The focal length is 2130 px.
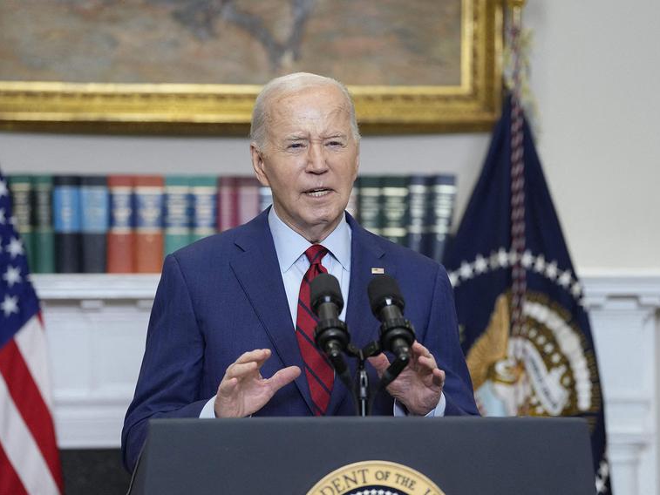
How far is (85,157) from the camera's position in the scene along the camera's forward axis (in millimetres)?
9288

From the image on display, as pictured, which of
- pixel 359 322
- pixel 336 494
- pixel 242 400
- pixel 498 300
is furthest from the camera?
pixel 498 300

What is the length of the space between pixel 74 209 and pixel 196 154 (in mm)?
800

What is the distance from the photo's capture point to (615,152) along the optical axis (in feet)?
31.7

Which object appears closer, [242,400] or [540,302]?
[242,400]

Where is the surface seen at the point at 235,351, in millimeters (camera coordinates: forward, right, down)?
(4471, -197, 218)

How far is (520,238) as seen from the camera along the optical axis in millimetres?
8937

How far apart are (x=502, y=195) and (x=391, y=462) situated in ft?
19.2

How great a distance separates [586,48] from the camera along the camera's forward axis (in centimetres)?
969

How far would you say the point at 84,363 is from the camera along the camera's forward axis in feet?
29.7

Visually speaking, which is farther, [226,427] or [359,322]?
[359,322]

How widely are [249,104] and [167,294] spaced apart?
15.1 feet

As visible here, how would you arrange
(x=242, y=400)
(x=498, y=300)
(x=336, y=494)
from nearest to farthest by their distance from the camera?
(x=336, y=494), (x=242, y=400), (x=498, y=300)

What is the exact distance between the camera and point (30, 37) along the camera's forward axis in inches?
357

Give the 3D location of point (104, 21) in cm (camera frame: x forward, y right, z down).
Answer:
(914, -97, -97)

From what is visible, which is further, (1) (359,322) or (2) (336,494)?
(1) (359,322)

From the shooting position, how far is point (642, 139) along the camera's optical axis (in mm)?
9692

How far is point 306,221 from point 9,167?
15.7 feet

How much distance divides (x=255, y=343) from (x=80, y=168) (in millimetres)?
4920

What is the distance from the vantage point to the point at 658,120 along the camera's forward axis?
970cm

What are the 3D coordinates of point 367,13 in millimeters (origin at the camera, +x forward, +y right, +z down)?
(9416, 165, -1032)

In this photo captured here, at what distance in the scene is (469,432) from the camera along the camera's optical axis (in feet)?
10.8

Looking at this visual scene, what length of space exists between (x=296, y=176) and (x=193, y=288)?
33cm
